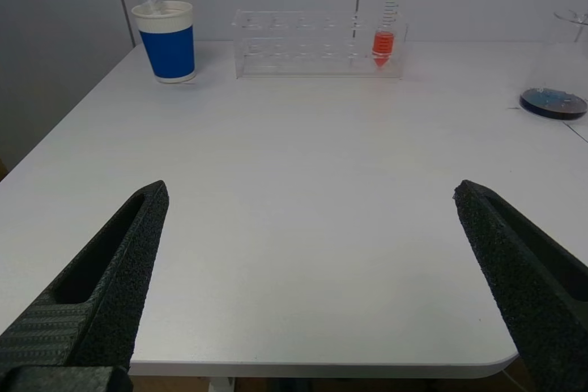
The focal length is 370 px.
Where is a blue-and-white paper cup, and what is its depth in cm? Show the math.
Location: (165, 26)
Opposite edges: (144, 43), (193, 40)
Apparent size = √((193 − 144)² + (43 − 40)²) = 49 px
True size ≈ 6.5 cm
Depth = focal length × true size / apparent size = 370 × 6.5 / 49 = 49.1 cm
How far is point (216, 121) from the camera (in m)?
0.43
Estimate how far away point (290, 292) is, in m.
0.25
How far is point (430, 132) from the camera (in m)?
0.41
